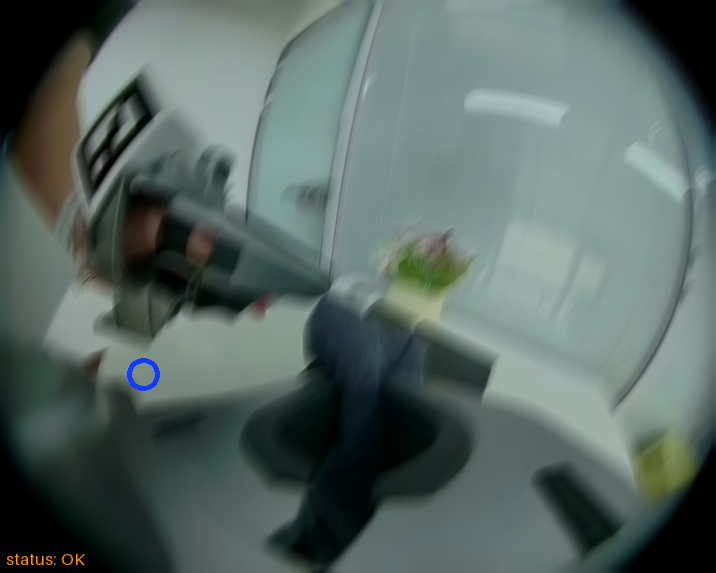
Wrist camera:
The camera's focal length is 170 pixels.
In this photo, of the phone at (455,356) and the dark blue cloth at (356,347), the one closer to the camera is the dark blue cloth.
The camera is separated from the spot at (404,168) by sixteen inches.
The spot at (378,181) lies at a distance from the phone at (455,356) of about twenty inches.
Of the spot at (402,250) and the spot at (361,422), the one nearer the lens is the spot at (361,422).
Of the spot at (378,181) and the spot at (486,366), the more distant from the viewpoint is the spot at (378,181).
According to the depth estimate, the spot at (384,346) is four inches from the camera.
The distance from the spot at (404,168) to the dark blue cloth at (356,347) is nineteen inches.
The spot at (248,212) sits forty-two inches from the camera.
